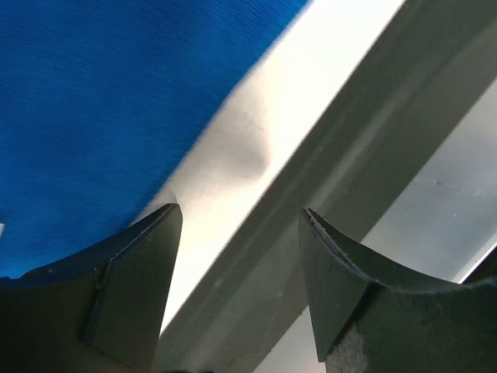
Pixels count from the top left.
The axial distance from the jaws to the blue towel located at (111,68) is 1 centimeter.
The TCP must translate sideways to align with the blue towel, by 4 centimeters to the left.
